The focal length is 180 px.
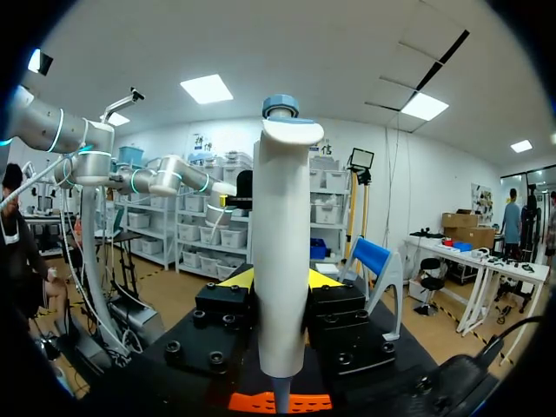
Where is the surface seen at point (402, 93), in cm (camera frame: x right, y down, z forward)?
(154.1, -139.7, 164.2)

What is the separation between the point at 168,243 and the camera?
2610 millimetres

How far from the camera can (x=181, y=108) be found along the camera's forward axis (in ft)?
7.989

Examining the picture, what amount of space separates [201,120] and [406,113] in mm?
3499

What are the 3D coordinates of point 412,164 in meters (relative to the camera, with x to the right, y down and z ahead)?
(2.278, -0.671, 2.561)

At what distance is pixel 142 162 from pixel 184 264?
2.454m

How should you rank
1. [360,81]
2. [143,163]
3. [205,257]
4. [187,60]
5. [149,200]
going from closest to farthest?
1. [187,60]
2. [360,81]
3. [205,257]
4. [149,200]
5. [143,163]

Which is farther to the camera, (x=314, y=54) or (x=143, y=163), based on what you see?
(x=143, y=163)

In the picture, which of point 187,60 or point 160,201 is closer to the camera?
point 187,60

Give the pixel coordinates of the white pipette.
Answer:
[280, 261]

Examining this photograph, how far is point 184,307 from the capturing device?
1478 mm

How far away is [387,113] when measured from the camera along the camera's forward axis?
2220 mm

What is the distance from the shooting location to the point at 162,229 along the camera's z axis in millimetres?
2876

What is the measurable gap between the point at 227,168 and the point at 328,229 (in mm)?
1672

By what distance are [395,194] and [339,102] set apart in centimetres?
169.1

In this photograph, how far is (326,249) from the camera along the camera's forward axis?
2088 millimetres

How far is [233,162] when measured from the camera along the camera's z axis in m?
2.298

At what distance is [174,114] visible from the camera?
2.604 m
